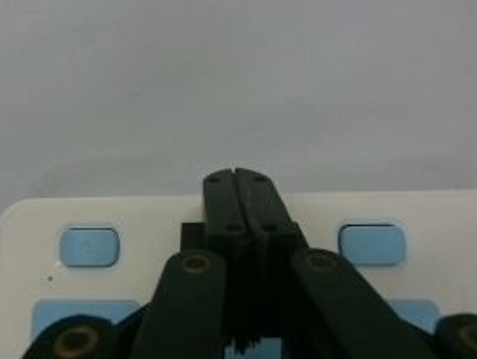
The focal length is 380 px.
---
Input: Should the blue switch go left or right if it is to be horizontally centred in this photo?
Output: right
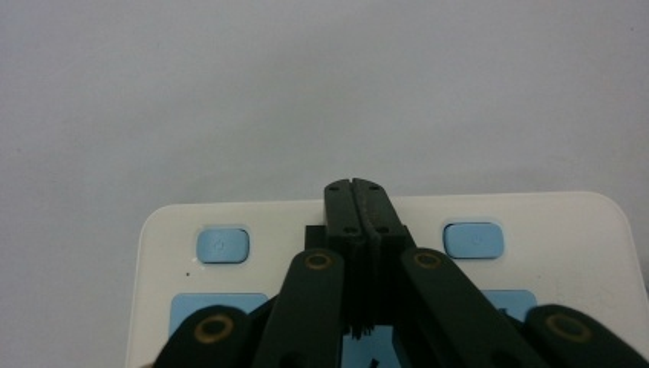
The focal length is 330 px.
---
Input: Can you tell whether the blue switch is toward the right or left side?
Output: right
